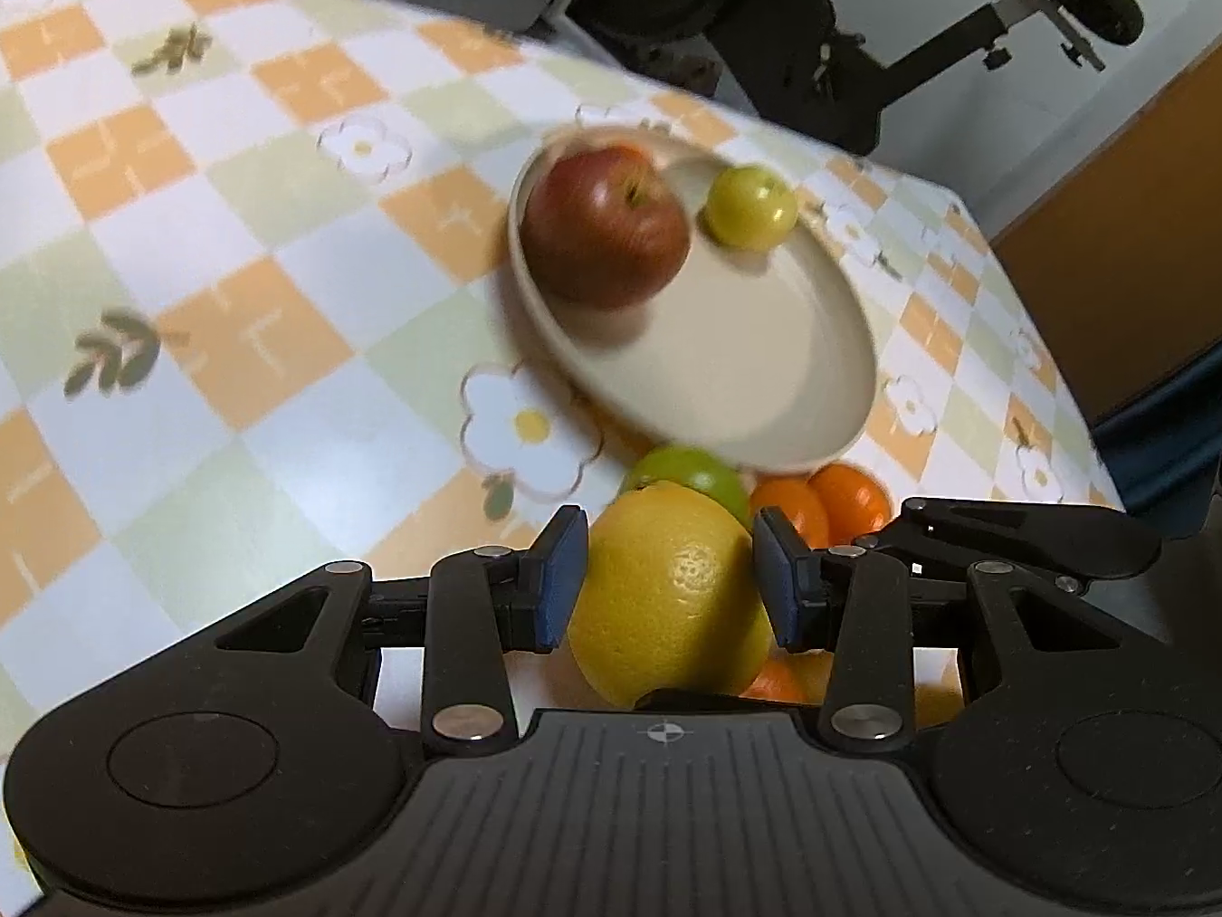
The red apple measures 6.4 cm across.
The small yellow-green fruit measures 4.9 cm across.
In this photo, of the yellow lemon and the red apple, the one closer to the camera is the yellow lemon.
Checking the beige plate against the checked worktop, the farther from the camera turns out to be the beige plate.
